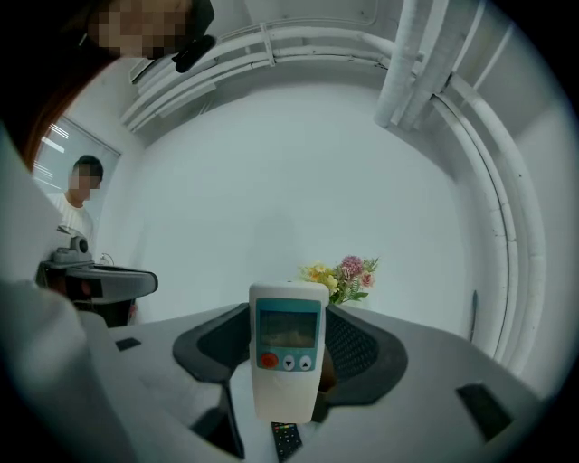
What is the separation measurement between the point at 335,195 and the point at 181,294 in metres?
1.054

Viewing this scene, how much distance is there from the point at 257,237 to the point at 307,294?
0.603 metres

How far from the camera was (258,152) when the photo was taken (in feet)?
2.487

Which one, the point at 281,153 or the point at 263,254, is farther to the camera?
the point at 281,153

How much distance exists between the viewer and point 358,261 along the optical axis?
357mm

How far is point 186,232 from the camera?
0.732 m

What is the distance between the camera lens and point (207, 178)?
2.555 feet

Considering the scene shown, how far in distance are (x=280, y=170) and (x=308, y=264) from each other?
0.523 metres

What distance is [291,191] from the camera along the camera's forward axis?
68.2 cm

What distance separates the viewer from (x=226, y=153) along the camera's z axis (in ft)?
2.609

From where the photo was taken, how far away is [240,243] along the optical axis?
67.1 centimetres

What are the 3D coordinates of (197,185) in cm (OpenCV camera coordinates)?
(-62.0, -32.8, 78.2)

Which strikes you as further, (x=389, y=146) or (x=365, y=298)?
(x=389, y=146)

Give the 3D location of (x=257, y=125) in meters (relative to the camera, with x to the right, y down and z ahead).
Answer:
(-0.236, -0.785, 0.808)

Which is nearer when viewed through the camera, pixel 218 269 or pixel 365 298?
pixel 365 298

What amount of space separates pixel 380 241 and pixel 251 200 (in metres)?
0.684

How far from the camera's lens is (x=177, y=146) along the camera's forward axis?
3.036 ft

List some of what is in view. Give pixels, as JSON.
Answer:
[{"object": "white remote control", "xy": [287, 347]}]
